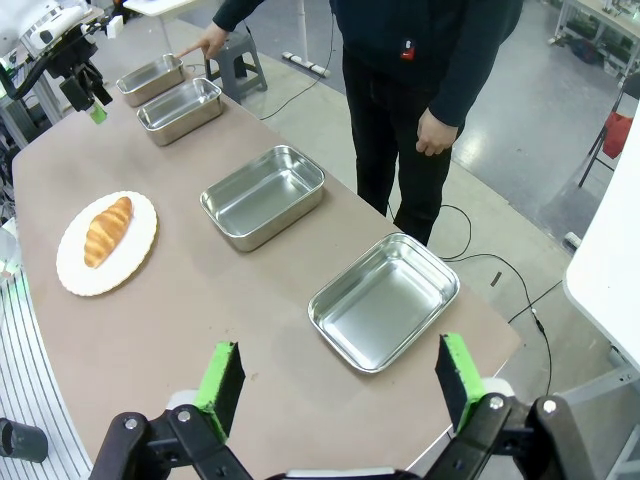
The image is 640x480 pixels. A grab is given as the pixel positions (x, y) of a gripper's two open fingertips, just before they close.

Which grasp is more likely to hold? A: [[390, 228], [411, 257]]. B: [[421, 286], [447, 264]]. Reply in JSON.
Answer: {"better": "B", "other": "finger_hits_object"}

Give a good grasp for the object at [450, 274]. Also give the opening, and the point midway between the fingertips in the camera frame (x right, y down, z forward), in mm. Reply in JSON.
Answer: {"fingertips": [[426, 308], [444, 327]], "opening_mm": 37, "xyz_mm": [154, 96, 464]}

